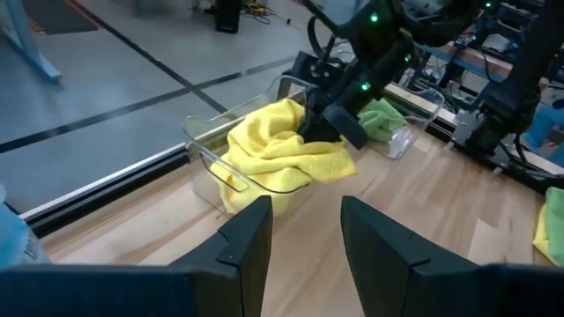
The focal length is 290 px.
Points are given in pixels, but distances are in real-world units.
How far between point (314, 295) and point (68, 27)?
128.10 inches

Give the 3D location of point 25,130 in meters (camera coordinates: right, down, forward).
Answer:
(-1.428, -0.167, 1.559)

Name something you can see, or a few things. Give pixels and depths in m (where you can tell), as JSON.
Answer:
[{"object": "yellow towel", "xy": [303, 172], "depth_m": 0.310}, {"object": "clear basket", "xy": [204, 151]}]

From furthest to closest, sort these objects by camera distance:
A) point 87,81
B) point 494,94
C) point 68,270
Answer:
point 87,81 > point 494,94 > point 68,270

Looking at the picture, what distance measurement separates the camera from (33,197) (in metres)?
1.27

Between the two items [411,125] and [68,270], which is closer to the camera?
[68,270]

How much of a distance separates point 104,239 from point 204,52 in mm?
2791

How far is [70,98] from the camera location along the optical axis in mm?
1851

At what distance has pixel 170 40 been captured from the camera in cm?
282.8

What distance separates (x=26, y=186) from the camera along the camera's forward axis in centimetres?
131.4

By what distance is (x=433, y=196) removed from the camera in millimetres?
518

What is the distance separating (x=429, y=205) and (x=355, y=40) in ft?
1.10

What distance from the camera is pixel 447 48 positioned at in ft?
5.01

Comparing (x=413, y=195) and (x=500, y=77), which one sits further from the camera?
(x=500, y=77)

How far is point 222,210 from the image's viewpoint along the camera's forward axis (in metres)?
0.38

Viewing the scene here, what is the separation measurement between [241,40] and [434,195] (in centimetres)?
317.1

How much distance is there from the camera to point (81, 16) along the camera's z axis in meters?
2.78

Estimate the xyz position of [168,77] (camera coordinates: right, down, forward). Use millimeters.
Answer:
(-935, -683, 2310)
